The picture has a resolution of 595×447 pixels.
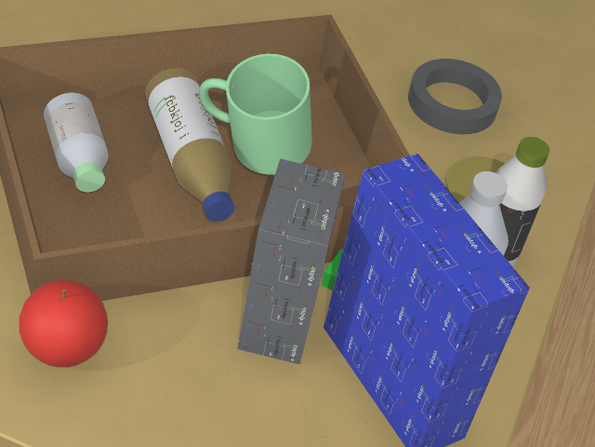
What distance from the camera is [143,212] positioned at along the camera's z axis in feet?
4.154

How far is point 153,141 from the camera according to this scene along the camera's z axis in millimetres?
1341

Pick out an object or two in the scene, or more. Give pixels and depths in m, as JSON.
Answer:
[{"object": "mug", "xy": [265, 98], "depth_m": 1.321}]

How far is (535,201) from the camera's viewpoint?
121.5 centimetres

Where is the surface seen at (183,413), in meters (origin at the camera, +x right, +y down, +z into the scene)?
(-0.103, 0.171, 1.109)

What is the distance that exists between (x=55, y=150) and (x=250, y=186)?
0.682 ft

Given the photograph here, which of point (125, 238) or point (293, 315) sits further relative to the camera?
point (125, 238)

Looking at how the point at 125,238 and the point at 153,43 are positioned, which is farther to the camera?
the point at 153,43

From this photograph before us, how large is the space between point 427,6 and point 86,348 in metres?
0.725

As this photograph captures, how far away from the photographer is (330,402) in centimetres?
114.0

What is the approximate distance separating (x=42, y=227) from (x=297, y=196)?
0.299 m

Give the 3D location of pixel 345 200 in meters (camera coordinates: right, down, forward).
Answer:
(0.051, -0.024, 1.320)

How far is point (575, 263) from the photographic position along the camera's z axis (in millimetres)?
2341

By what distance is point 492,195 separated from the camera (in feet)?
3.453

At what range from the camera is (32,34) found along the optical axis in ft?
4.717

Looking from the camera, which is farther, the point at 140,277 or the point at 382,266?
the point at 140,277

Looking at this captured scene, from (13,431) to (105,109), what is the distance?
426 millimetres

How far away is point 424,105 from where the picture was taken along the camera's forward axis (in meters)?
1.420
